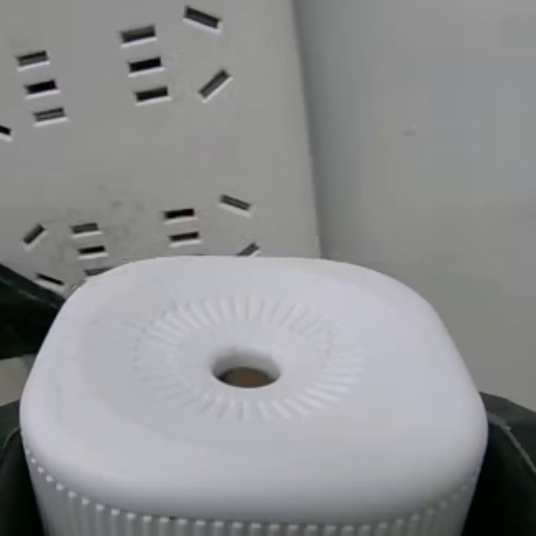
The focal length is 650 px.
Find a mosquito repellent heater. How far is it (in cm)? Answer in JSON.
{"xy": [246, 460], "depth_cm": 6.6}
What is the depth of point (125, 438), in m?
0.07
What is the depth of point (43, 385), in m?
0.08
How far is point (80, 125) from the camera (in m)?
0.15
